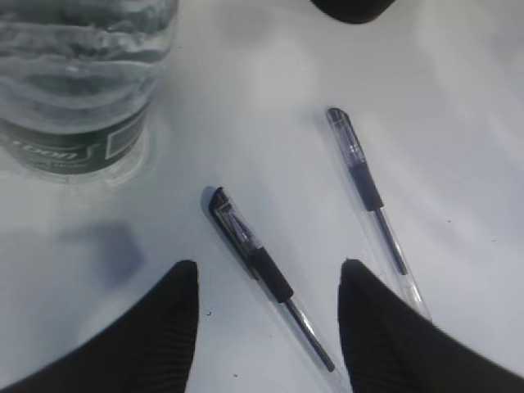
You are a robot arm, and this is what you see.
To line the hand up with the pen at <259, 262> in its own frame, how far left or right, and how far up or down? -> 0.5 centimeters left, 4.2 centimeters down
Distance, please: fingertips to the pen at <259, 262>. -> 9.2 centimeters
